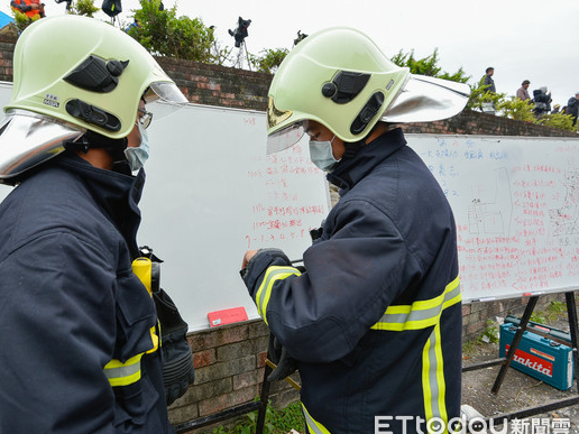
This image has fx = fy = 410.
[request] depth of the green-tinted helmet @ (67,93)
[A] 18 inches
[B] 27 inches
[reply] B
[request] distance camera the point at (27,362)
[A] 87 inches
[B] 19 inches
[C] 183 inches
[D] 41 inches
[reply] B
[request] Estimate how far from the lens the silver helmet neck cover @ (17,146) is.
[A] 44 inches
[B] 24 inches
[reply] B
